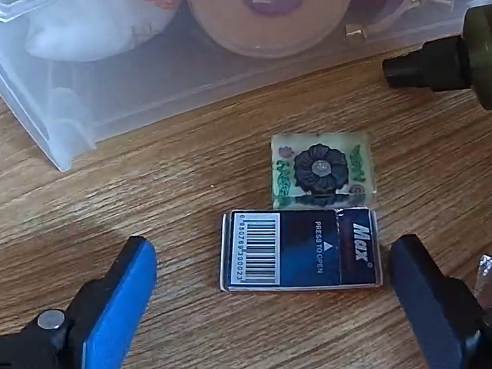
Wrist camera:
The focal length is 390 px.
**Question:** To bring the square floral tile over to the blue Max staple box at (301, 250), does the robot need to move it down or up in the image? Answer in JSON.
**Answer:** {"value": "down"}

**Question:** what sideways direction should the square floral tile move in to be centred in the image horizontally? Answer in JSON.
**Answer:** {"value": "left"}

